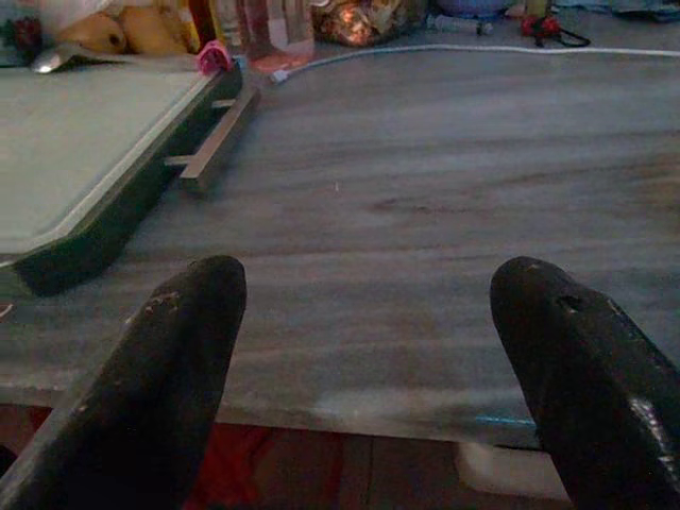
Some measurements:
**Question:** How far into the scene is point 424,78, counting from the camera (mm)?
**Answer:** 383 millimetres

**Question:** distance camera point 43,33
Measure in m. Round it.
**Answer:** 0.41 metres

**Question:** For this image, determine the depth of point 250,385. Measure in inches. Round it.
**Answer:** 6 inches

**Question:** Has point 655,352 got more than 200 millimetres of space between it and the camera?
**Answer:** nope

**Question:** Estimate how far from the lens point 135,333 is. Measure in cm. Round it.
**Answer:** 7 centimetres

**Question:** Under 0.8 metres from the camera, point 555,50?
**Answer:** yep

